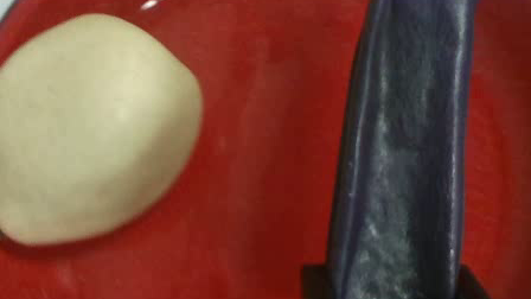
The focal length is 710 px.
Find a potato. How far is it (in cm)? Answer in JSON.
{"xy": [82, 133], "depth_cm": 24.1}
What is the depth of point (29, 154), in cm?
24.4
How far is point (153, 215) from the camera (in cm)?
29.8
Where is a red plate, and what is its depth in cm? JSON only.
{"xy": [266, 281], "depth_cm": 29.0}
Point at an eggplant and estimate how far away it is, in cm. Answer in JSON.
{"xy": [408, 186], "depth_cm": 17.3}
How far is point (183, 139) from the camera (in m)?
0.263
